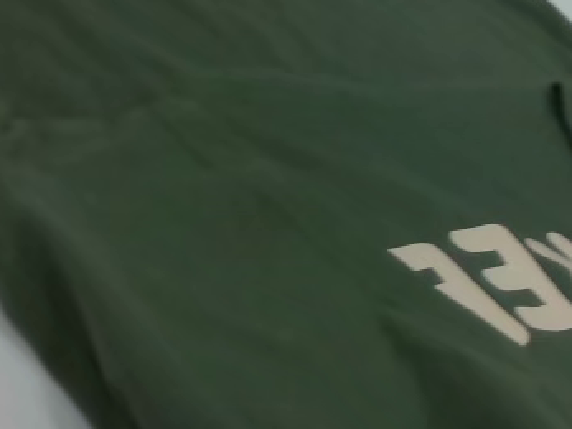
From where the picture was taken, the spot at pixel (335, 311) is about 12 inches away.
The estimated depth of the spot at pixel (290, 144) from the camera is 15 inches.
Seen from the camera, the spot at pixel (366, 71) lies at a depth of 18 inches.
